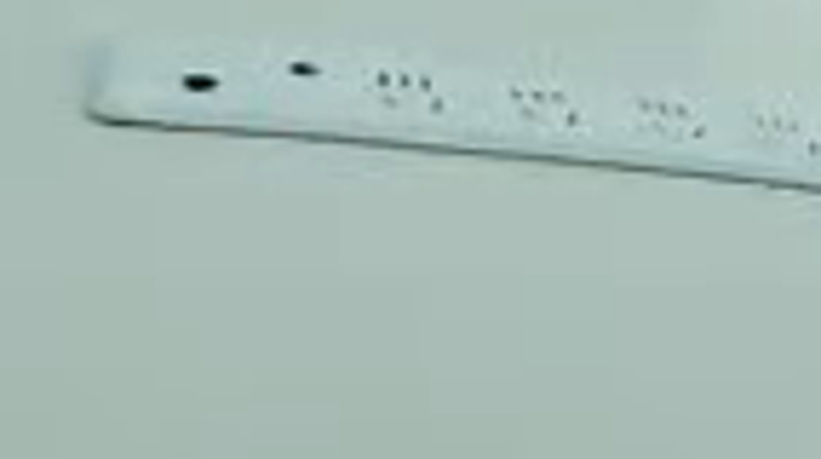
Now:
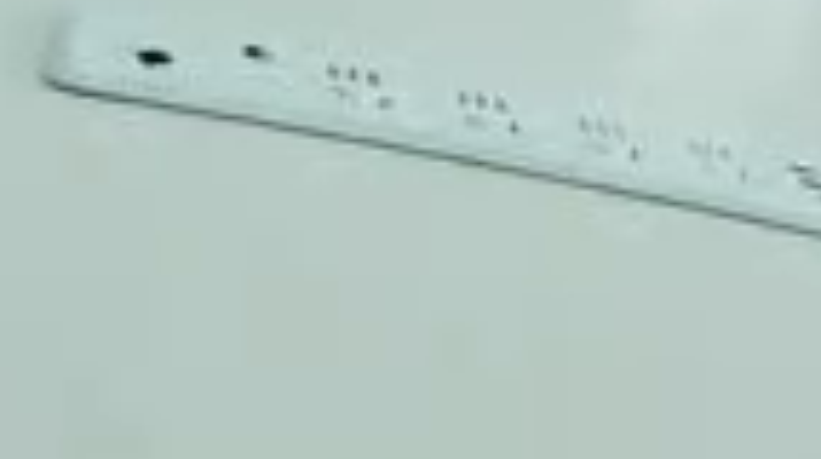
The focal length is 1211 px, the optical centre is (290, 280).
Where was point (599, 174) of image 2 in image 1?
[660, 156]
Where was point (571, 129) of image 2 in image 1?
[630, 113]
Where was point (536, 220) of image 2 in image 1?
[594, 207]
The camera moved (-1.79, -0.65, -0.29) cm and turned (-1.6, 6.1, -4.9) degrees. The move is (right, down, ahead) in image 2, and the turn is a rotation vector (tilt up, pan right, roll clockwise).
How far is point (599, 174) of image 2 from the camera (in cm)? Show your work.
Same point in image 1: (660, 156)
Lens distortion: too large to triangulate
Depth ≈ 35.2 cm
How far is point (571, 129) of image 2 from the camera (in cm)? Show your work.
Same point in image 1: (630, 113)
Lens distortion: too large to triangulate
Depth ≈ 37.7 cm
